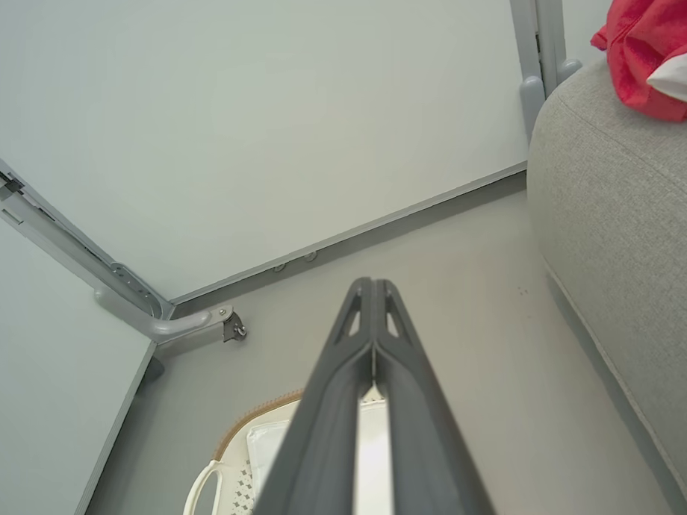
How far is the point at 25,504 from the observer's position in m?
0.55

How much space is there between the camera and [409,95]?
2.241 ft

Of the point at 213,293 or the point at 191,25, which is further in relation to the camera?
the point at 213,293

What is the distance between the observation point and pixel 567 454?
1.383 ft

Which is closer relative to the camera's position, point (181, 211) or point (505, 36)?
point (505, 36)

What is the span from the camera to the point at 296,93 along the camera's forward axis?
687 mm

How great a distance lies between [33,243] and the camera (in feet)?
2.43

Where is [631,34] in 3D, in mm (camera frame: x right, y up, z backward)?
(206, 160, -254)

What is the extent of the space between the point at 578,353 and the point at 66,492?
2.877 ft

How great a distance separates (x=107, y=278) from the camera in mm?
913

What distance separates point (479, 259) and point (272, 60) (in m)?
0.52

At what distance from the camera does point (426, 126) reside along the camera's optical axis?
718 mm

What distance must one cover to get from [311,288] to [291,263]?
0.15 metres

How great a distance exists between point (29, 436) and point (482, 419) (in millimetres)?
739

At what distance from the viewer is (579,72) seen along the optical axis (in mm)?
389

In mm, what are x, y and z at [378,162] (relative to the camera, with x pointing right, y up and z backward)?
(74, 196, -766)

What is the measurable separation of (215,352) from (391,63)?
0.75 metres

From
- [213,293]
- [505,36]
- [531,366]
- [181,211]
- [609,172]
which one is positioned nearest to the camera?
[609,172]

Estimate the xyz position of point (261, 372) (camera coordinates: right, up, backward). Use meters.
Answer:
(-0.176, -0.249, -0.788)

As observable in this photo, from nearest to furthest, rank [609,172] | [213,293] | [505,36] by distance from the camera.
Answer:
[609,172] → [505,36] → [213,293]

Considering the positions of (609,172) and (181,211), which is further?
(181,211)

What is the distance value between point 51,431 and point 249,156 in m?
0.62

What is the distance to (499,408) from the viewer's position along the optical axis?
19.75 inches
